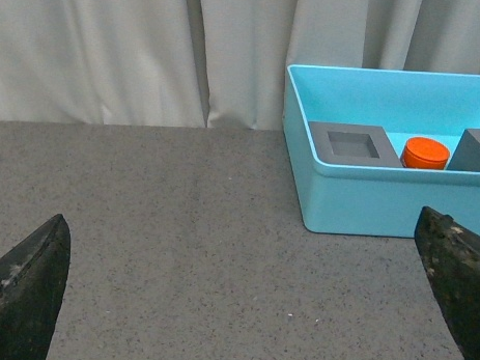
Quick one: is the blue box at (345, 198) leftward of the tool tip? Format: JSON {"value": false}
Along the line the hand is pointing, how far ahead of the fingertips does the blue box at (345, 198) lie? Use metres. Roughly is fine. Format: JSON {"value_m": 0.26}
